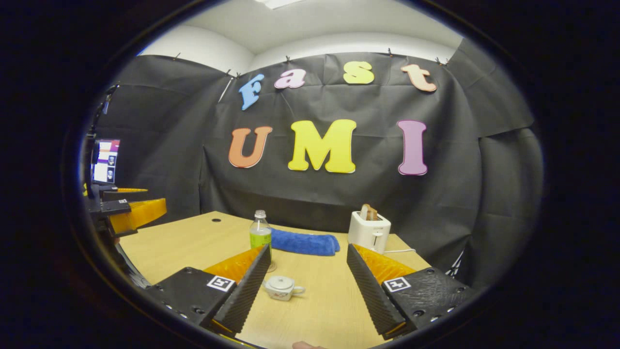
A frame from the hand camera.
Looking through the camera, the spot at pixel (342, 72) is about 30 inches away.
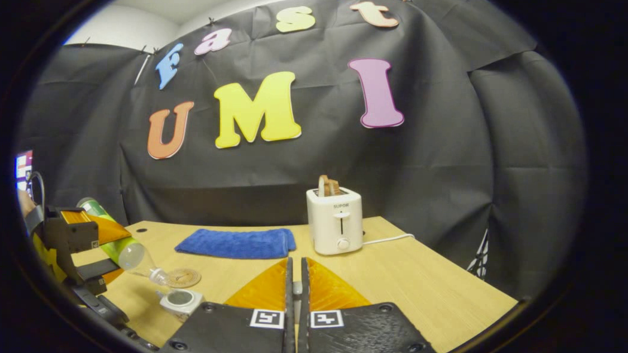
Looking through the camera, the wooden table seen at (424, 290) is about 10 inches away.
